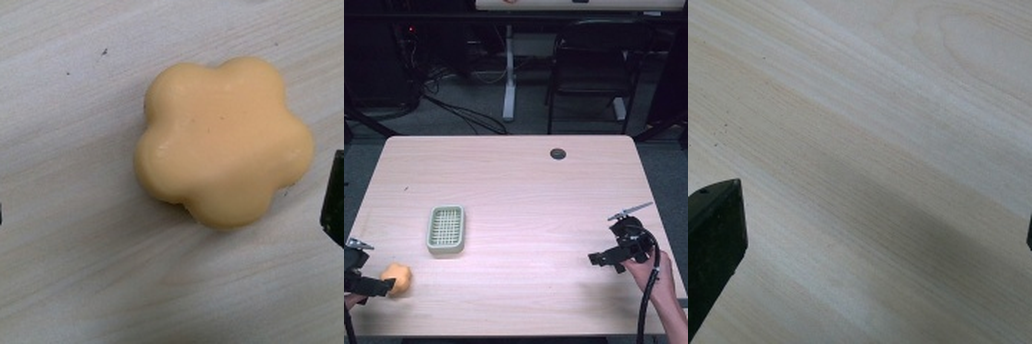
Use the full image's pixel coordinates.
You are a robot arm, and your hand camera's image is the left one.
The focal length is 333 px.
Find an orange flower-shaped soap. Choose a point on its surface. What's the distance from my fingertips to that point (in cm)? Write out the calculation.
Where the fingertips would meet: pixel (167, 166), depth ≈ 11.2 cm
Orange flower-shaped soap: pixel (224, 140), depth ≈ 11.6 cm
Forward = object depth - fingertip depth = 11.6 - 11.2 = 0.4 cm
Right of the fingertips ≈ 2.0 cm
Down from the fingertips ≈ -0.9 cm
Total distance = √(forward² + right² + down²) = √(0.4² + 2.0² + (-0.9)²) = 2.2 cm
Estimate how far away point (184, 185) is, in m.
0.115
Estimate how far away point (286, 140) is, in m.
0.116
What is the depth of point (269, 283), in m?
0.143
